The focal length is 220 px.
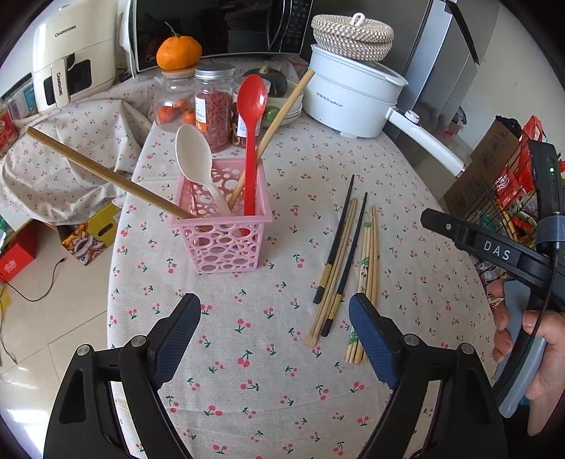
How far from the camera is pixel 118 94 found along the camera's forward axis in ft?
1.011

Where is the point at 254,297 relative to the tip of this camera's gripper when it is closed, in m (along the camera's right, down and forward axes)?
(-0.023, 0.029, 0.097)

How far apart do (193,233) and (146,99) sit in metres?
0.463

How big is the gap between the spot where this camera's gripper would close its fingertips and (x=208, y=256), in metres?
0.099

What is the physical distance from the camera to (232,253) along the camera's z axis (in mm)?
204

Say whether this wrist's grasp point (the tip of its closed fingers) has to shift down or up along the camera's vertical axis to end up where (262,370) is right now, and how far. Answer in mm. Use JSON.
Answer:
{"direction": "down", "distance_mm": 96}

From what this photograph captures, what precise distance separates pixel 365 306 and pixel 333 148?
38.4 centimetres

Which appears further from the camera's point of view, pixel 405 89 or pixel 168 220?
pixel 405 89

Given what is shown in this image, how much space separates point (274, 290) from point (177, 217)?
5.31 inches

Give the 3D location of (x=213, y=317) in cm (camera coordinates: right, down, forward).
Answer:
(-6.5, 8.2, 20.8)

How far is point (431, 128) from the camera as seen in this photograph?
71.5 centimetres

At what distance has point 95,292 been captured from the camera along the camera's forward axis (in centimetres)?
45.1

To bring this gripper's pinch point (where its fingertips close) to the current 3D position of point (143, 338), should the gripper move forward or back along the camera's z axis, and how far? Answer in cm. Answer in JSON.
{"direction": "back", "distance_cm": 6.2}

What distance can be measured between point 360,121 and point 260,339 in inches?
17.79

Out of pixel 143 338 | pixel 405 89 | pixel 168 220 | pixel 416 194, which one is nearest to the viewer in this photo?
pixel 143 338

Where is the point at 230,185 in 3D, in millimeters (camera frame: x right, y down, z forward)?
(-51, -59, 232)

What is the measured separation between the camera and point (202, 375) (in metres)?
0.173

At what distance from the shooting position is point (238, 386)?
173 millimetres

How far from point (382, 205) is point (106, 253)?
736 millimetres

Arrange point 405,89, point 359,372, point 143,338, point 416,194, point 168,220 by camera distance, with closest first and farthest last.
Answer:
point 143,338
point 359,372
point 168,220
point 416,194
point 405,89

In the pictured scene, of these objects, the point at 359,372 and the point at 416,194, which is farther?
the point at 416,194

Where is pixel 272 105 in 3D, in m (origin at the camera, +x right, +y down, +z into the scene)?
(-0.006, -0.242, 0.341)

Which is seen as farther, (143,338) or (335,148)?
(335,148)

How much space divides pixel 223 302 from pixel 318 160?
0.292 m

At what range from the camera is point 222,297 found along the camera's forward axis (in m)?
0.221

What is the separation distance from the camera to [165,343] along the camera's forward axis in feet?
0.230

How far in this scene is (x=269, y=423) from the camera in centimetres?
15.4
